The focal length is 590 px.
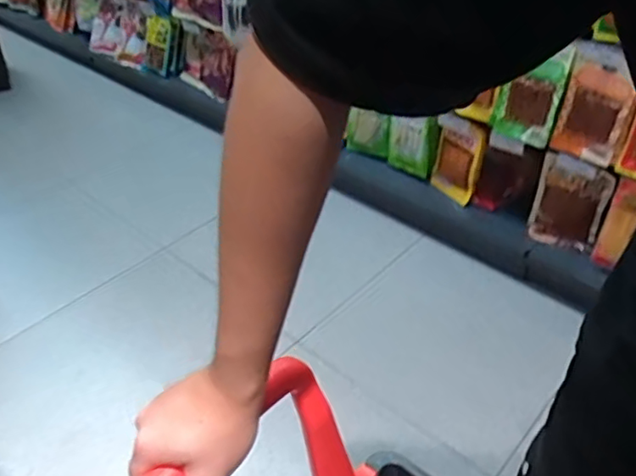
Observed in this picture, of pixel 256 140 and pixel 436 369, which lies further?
pixel 436 369

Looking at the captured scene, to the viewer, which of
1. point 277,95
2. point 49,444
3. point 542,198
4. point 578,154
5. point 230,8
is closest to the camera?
point 277,95

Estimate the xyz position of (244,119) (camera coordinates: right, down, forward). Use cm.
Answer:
(-4.0, -6.5, 32.5)

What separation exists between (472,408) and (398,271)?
0.532 meters

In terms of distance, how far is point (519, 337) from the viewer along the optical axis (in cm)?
172.4

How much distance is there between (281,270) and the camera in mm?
386

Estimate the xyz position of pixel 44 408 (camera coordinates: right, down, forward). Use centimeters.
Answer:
(-72.4, 45.2, 157.1)

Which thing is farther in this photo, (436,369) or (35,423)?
(436,369)

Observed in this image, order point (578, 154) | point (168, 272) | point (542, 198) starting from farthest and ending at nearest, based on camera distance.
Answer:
point (168, 272) → point (542, 198) → point (578, 154)

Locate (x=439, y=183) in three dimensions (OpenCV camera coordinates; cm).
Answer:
(42.0, -18.9, 204.8)

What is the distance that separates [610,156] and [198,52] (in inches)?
73.99

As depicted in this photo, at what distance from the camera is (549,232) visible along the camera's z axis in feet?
6.077

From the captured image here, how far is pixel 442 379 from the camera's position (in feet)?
5.579

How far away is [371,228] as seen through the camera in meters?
2.015

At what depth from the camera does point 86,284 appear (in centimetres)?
255.5

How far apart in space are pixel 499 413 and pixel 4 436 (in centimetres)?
126.4

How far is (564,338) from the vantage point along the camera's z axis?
5.462 ft

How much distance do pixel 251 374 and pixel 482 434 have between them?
4.121 ft

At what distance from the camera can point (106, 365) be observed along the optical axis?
1696mm

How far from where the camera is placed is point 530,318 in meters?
1.754

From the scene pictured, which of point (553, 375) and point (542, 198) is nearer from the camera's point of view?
point (553, 375)

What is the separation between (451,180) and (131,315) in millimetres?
1131

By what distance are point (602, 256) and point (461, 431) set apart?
687mm
